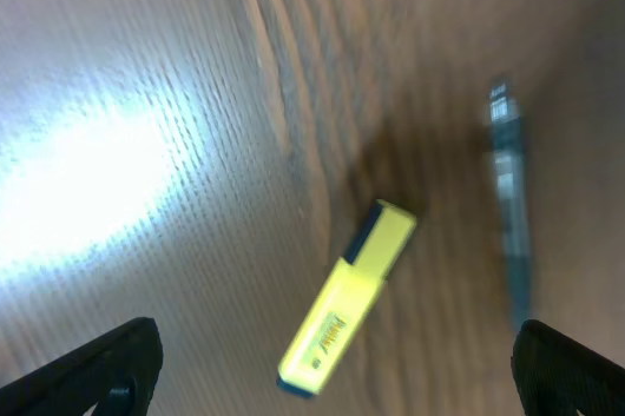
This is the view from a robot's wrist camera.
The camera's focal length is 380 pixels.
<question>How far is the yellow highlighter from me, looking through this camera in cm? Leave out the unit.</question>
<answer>19.2</answer>
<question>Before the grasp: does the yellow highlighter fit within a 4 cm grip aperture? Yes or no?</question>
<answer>yes</answer>
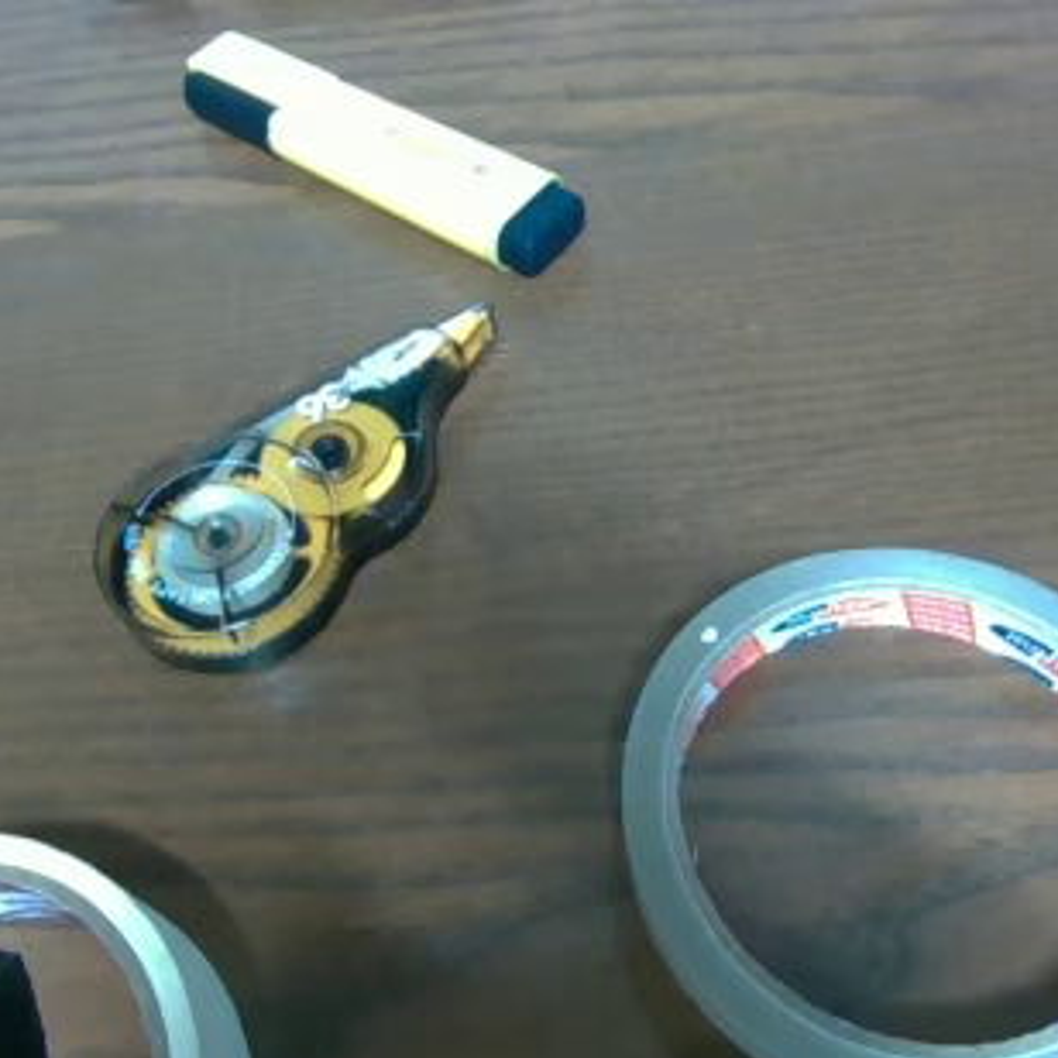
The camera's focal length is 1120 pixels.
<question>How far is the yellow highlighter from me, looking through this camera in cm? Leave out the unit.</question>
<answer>25.8</answer>
